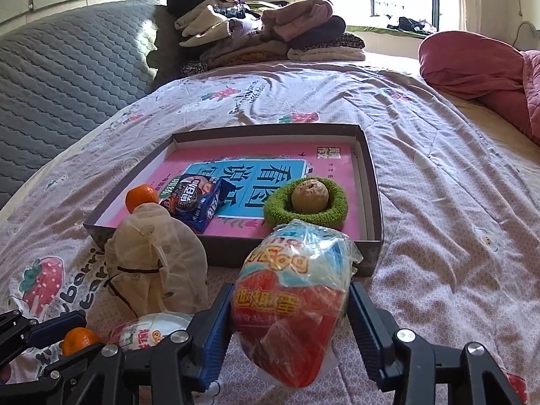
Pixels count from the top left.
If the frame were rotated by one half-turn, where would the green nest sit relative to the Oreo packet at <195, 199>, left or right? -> left
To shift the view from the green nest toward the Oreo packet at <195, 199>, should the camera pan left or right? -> left
